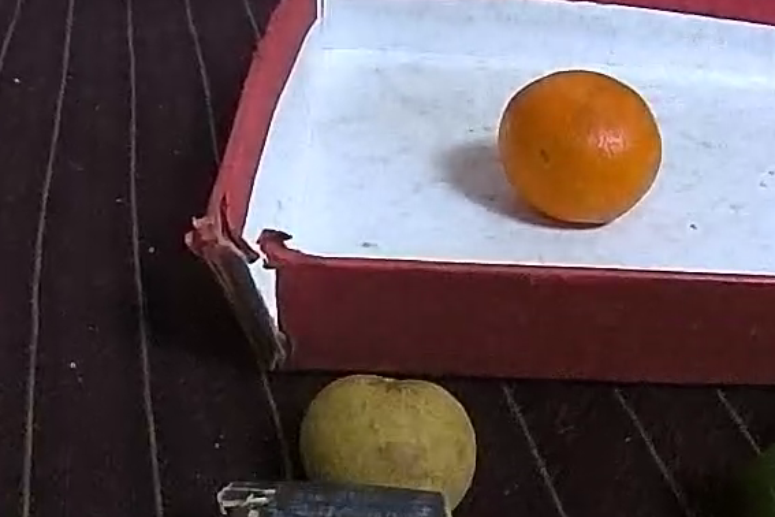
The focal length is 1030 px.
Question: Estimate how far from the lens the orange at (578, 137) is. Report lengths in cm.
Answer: 25

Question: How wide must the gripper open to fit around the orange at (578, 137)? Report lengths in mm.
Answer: 43

